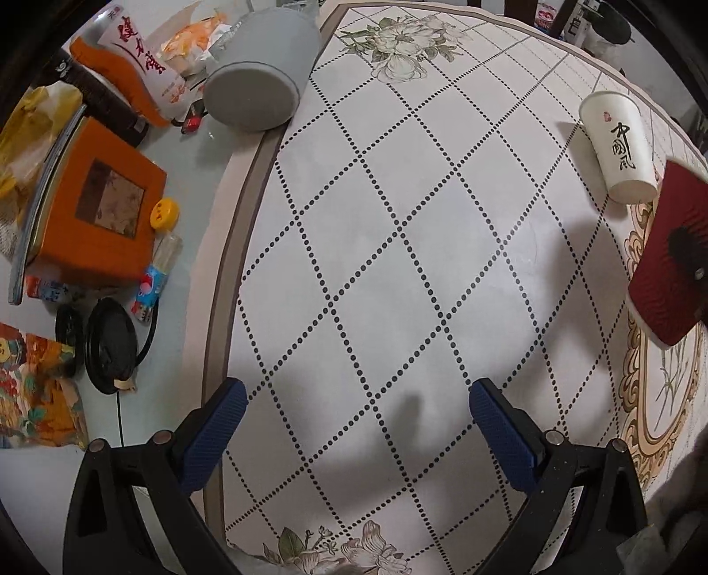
[request] Work out how far the spot at pixel [260, 132] is from the camera's viewpoint. Use cm. Just the number.
[reply] 19.2
[request] Tell me how far it is between the spot at pixel [357, 368] and the spot at pixel [207, 239]. Use cm. Just the number.
[reply] 14.6
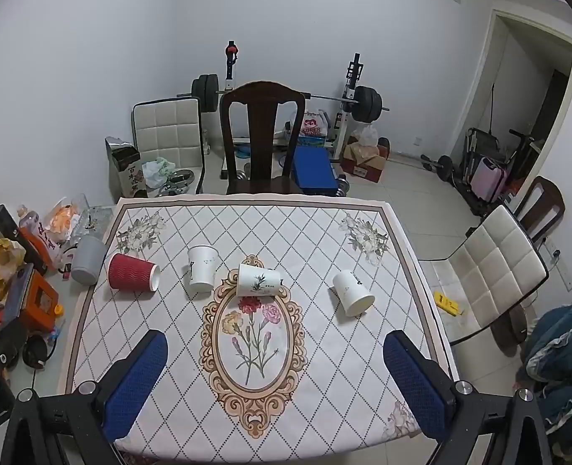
[request] Work out how far the spot at pixel [462, 135] is from the camera's viewpoint. Use cm. Just the number.
[reply] 245.9
[request] Tell me how far it is between the spot at pixel [462, 135] and the spot at pixel [410, 124]. Use cm. Just the number.
[reply] 79.4
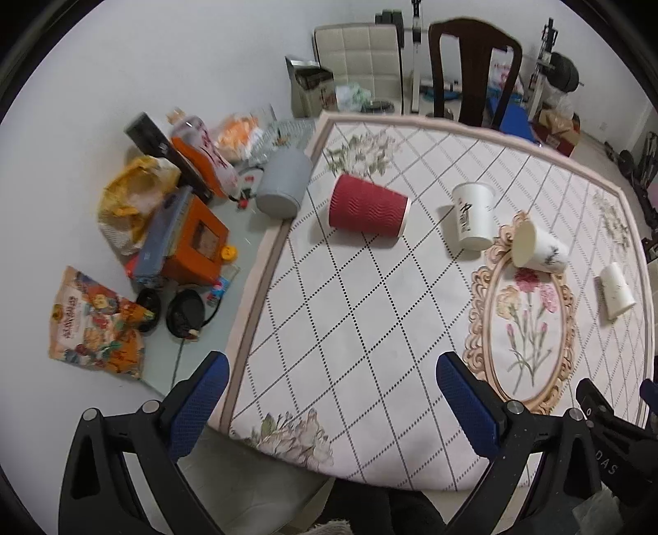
[request] Work out how far the spot at pixel [249, 398] is from the camera's viewpoint. Use cm. Just the number.
[reply] 33.5
[request] Tell me how far it is between the spot at pixel [139, 331] and the spot at pixel [235, 91]. Use cm. Just the number.
[reply] 68.4
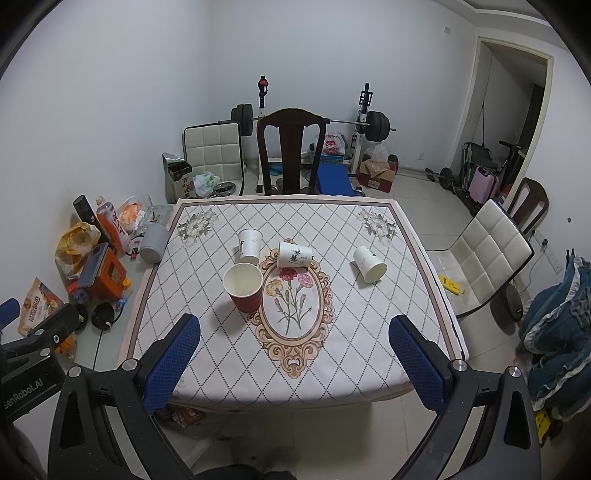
[request] Work out how far the spot at pixel [343, 433] is from the camera's viewpoint. Use cm. Just the number.
[reply] 85.2
[request] Tell me how far it is between the spot at pixel [470, 198] and the spot at pixel [285, 318]. Use cm. Just the number.
[reply] 309.4
